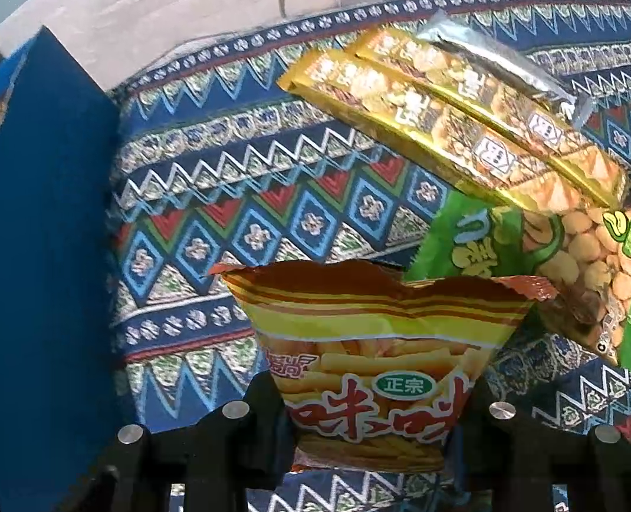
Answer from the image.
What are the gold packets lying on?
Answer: The gold packets are lying on a blue patterned cloth.
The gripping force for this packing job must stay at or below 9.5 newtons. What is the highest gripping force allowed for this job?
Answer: The highest gripping force allowed is 9.5 newtons.
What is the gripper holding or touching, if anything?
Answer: A yellow and brown snack bag
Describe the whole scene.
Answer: Several snack packets lie on a blue cloth with zigzag and diamond patterns. A black gripper is at a yellow and brown snack bag in the foreground, with gold, silver and green packaging behind it. A plain blue object, possibly the side of a box, stands along the left edge.
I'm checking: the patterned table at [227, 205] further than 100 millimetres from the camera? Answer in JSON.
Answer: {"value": true}
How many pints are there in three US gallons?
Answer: There are 24 US pints in three US gallons.
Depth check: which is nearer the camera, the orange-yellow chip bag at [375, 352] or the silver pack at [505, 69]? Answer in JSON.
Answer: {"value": "orange-yellow chip bag"}
